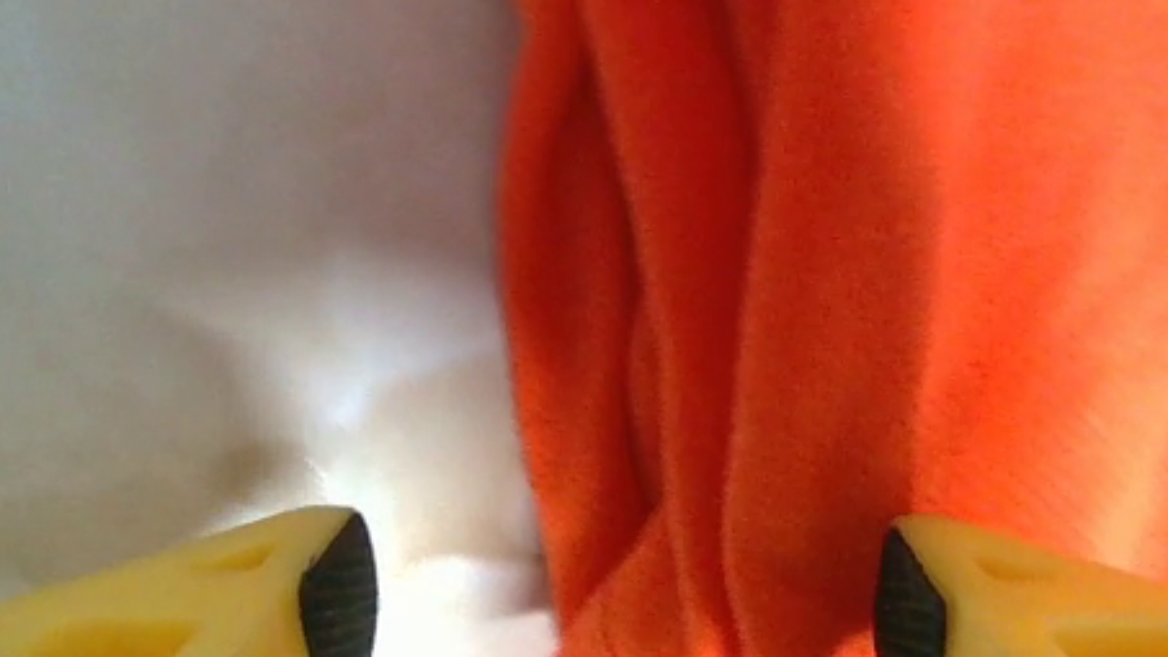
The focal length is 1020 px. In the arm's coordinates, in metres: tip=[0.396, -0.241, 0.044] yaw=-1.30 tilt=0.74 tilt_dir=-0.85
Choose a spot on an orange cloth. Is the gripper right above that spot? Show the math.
Orange cloth: pixel (975, 168)
Going straight down, the gripper lands at: (466, 461)
Gap right in the picture ≈ 0.036 m
Gap up in the picture ≈ 0.035 m
Picture right, in the arm's axes = (cos(yaw), sin(yaw)) = (cos(-1.30), sin(-1.30)) = (0.267, -0.964)
Picture up, in the arm's axes = (-sin(yaw), cos(yaw)) = (0.964, 0.267)
Move = gap right · picture right + gap up · picture up = 0.036 · (0.267, -0.964) + 0.035 · (0.964, 0.267) = (0.043, -0.025) m
Target = tip + move = (0.396, -0.241) + (0.043, -0.025) = (0.439, -0.266) m
Length of the move = √(0.043² + (-0.025)²) = 0.050 m
Lined up (within 0.02 m)? 0.050 ≥ 0.02, so no
